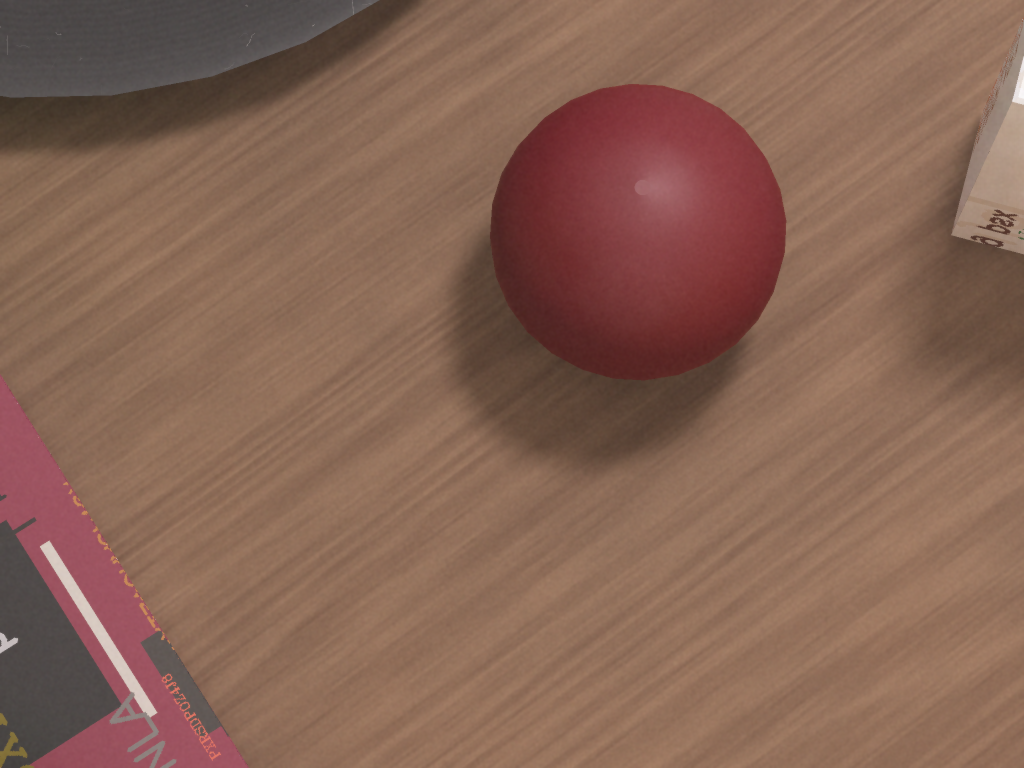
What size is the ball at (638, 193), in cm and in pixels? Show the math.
Physical size ~ 5.6 cm
Edge pixels: (638, 84), (638, 379)
Size in the image = 379 - 84 = 295 px
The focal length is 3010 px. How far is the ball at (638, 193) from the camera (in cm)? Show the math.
Depth = focal length * physical size / size in the image = 3010 * 5.6 / 295 = 57.1 cm
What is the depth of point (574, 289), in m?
0.55
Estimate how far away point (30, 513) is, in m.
0.58
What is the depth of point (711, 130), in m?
0.56
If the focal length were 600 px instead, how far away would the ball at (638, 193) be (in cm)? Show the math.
Depth = focal length * physical size / size in the image = 600 * 5.6 / 295 = 11.4 cm
